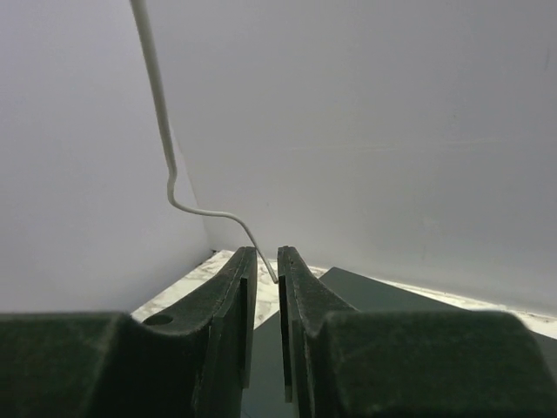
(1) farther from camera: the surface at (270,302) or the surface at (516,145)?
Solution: That would be the surface at (270,302).
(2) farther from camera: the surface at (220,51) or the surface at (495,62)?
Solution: That would be the surface at (220,51).
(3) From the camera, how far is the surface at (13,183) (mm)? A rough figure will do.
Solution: It's 535 mm away.
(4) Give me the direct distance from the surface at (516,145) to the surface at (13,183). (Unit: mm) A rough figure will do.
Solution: Just about 719 mm.
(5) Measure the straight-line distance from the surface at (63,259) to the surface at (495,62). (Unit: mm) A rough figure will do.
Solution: Roughly 712 mm.
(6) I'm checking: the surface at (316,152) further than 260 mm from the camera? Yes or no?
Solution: yes
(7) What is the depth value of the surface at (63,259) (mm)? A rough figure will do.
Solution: It's roughly 598 mm from the lens.
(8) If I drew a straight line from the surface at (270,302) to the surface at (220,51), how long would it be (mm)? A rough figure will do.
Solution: 450 mm
